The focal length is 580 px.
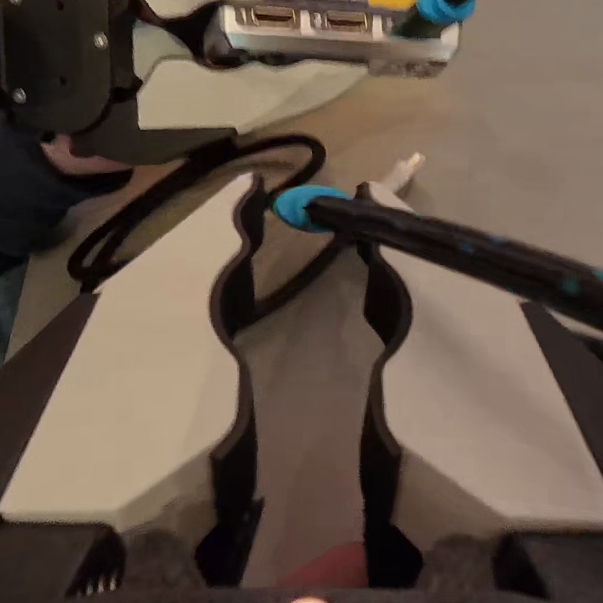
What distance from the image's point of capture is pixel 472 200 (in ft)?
0.853

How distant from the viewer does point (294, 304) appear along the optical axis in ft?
0.850

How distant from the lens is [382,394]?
3.11 inches

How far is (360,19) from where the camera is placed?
0.656ft

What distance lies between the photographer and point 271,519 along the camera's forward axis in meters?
0.196

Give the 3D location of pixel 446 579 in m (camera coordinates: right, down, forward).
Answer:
(0.014, 0.027, 0.060)

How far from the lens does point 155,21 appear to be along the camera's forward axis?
0.224 metres

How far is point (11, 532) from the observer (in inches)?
2.55

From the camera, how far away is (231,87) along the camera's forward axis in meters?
0.216

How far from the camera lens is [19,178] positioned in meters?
0.312
